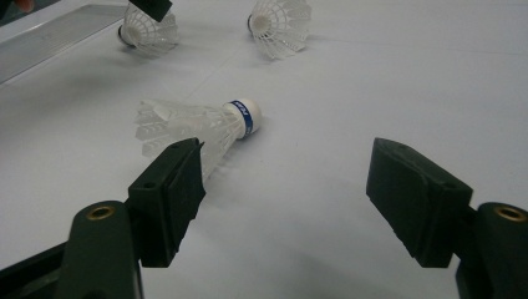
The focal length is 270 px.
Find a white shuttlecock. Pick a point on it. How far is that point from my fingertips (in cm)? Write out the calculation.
Where the fingertips would meet: at (285, 165), depth ≈ 11.2 cm
White shuttlecock: at (279, 19), depth ≈ 27.5 cm
Forward = object depth - fingertip depth = 27.5 - 11.2 = 16.3 cm
Right of the fingertips ≈ 0.7 cm
Down from the fingertips ≈ -13.9 cm
Total distance = √(forward² + right² + down²) = √(16.3² + 0.7² + (-13.9)²) = 21.4 cm
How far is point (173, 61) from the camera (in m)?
0.295
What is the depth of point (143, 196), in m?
0.066
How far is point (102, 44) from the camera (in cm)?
35.9
